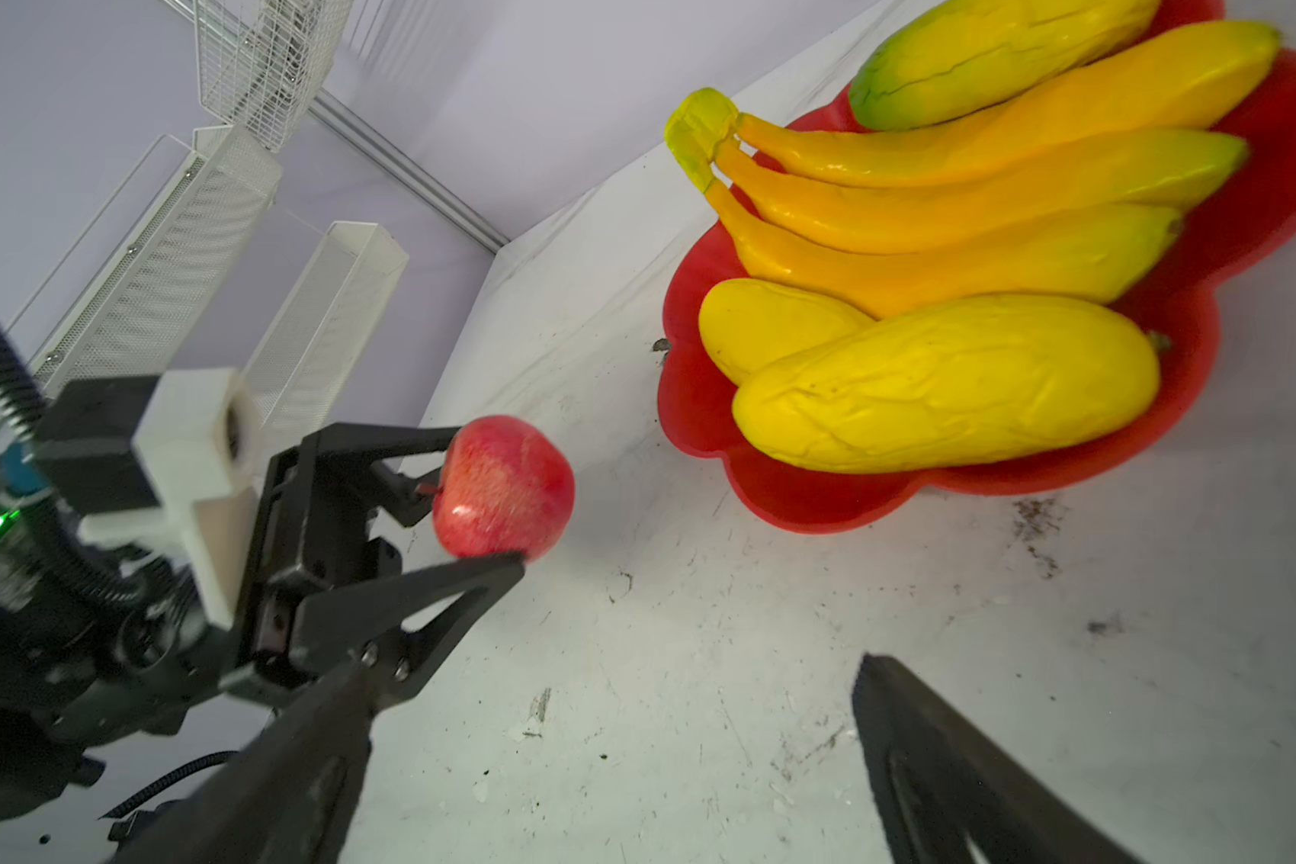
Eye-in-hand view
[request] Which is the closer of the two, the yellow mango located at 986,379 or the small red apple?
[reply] the yellow mango
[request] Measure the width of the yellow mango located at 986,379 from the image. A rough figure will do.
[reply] 5 centimeters
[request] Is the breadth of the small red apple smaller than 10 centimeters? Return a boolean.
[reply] true
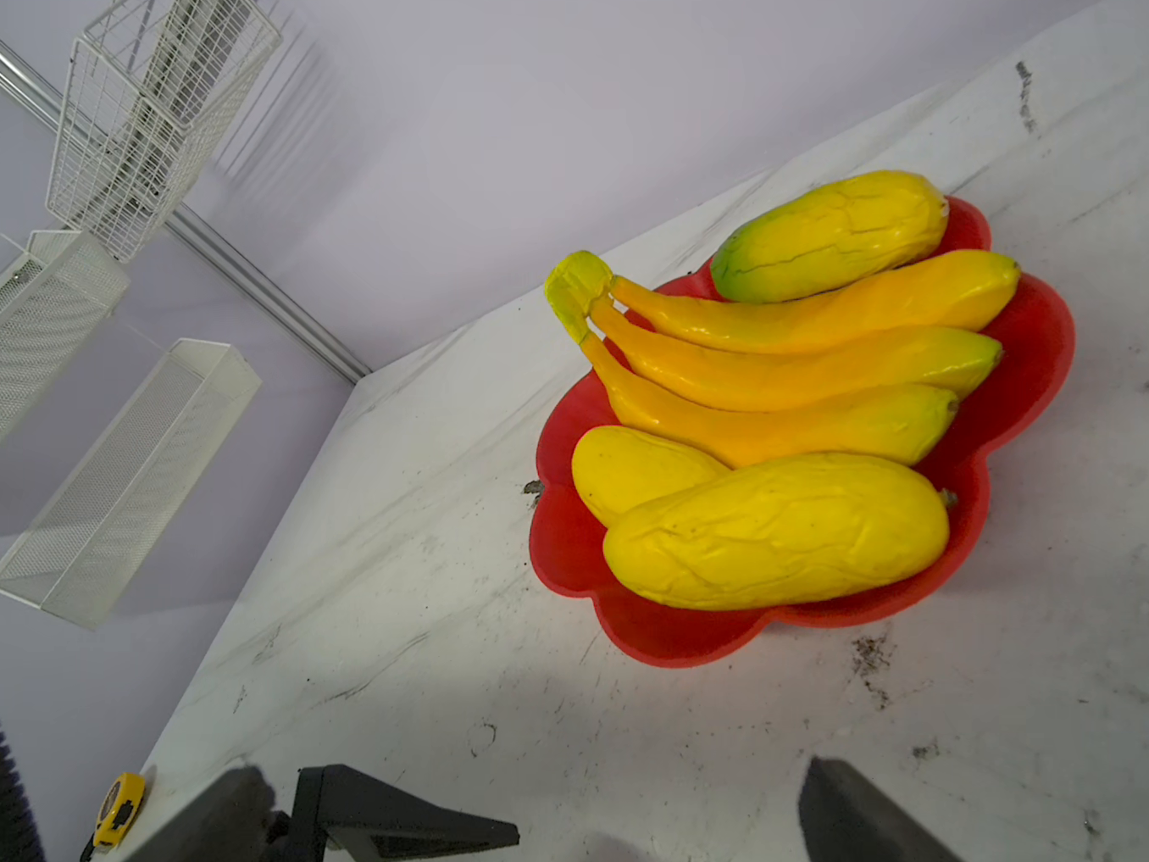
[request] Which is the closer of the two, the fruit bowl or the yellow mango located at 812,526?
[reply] the yellow mango
